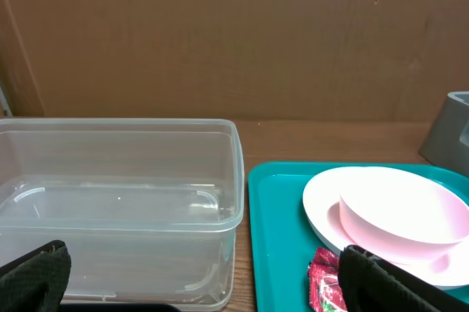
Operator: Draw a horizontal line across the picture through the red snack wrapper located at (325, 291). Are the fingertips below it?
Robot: no
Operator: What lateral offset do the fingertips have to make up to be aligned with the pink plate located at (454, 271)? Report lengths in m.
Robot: 0.232 right
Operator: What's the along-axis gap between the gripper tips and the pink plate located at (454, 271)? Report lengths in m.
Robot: 0.117
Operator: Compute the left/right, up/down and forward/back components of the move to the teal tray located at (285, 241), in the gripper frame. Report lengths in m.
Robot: 0.088 right, then 0.150 down, then 0.169 forward
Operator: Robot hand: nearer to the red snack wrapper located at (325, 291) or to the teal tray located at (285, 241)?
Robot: red snack wrapper
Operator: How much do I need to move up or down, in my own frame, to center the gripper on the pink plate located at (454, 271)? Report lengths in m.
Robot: 0.139 down
